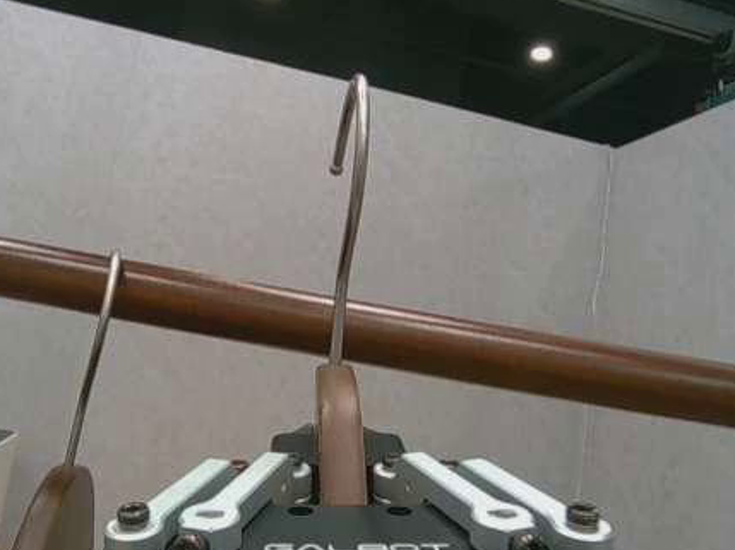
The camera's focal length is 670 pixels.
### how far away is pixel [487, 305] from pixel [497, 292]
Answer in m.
Measured in 3D, the distance from pixel [497, 292] to pixel [487, 305] is 0.06 m.

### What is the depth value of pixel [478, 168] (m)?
From where the picture was taken, pixel [478, 168] is about 2.11 m away.

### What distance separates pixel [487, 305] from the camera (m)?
In camera coordinates, pixel [487, 305] has a depth of 2.07 m.

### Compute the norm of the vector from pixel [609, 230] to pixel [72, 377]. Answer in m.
A straight line from pixel [609, 230] to pixel [72, 377] would be 1.66 m long.

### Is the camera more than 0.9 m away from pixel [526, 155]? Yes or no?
Yes

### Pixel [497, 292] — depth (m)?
From where the picture was taken, pixel [497, 292] is about 2.09 m away.

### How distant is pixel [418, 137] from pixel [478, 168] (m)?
In the real scene, pixel [478, 168] and pixel [418, 137] are separated by 0.21 m, point to point.

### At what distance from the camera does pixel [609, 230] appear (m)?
The picture puts pixel [609, 230] at a depth of 2.20 m.

